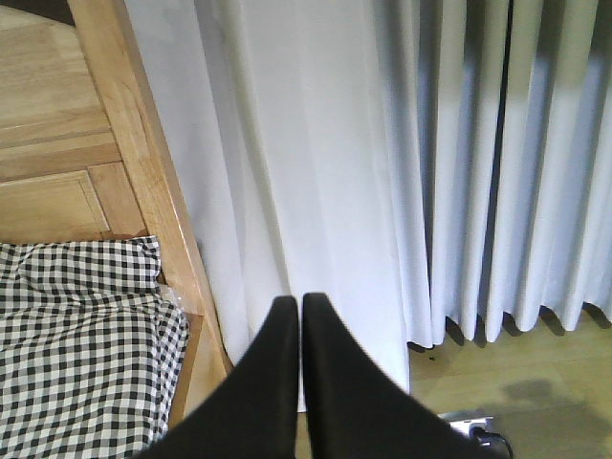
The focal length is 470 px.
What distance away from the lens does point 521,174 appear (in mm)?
1062

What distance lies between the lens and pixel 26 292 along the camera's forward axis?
0.79 m

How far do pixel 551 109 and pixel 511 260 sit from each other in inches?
15.21

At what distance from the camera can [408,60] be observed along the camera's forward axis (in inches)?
35.23

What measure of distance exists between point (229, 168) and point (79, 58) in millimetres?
324

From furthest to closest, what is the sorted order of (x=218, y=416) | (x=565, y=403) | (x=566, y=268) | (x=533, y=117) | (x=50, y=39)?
(x=566, y=268) > (x=565, y=403) > (x=533, y=117) > (x=50, y=39) > (x=218, y=416)

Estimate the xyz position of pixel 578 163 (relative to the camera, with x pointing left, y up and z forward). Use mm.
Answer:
(-630, 101, 1071)

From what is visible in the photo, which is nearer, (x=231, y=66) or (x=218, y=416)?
(x=218, y=416)

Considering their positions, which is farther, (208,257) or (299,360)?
(208,257)

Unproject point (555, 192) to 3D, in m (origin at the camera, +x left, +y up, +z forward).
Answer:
(-0.578, 0.036, 1.069)

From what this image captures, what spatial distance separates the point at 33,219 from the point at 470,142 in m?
0.87

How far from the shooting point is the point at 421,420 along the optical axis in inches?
2.64

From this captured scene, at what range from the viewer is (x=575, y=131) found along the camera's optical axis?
1.03 m

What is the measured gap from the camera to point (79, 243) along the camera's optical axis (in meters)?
0.85

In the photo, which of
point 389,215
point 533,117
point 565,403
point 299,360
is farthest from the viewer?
point 565,403

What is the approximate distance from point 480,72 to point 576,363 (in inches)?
30.83

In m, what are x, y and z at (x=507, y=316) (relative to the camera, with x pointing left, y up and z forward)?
(-0.595, -0.301, 1.349)

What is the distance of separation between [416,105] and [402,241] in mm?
324

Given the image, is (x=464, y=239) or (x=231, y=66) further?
(x=464, y=239)

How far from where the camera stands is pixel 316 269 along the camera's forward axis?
965 mm

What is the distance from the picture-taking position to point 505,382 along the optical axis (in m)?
1.19

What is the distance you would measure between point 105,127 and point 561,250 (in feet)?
3.53

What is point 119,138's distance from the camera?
76.7 centimetres
